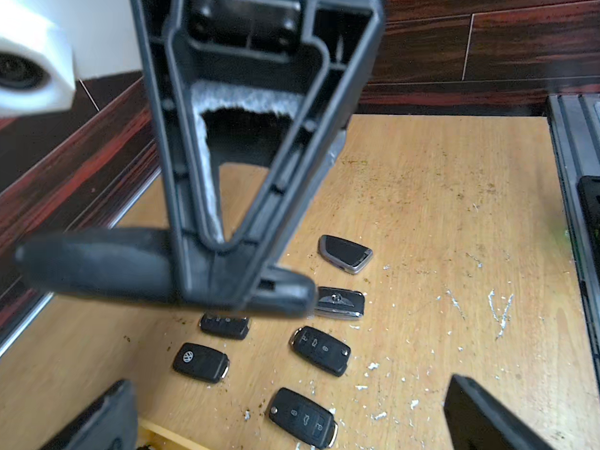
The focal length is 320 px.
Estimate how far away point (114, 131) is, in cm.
62.5
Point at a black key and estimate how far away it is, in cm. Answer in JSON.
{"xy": [220, 328], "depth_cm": 40.1}
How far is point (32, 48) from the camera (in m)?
0.10
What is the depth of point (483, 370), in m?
0.33
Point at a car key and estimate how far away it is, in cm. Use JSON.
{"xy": [296, 413], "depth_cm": 32.2}
